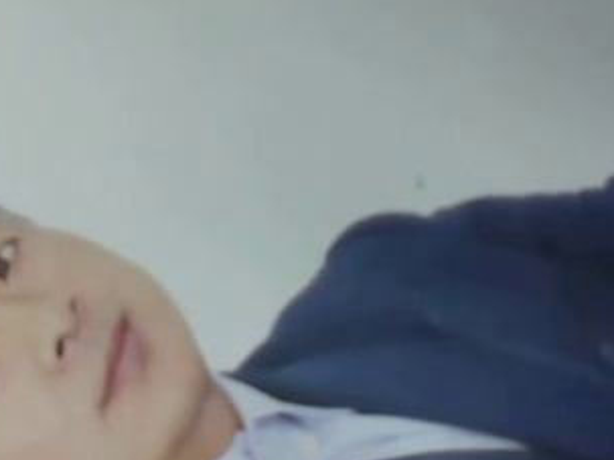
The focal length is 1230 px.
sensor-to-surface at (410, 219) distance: 0.14 m.
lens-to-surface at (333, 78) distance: 0.14 m.
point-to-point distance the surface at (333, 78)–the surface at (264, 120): 0.01 m.
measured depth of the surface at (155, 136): 0.15 m.
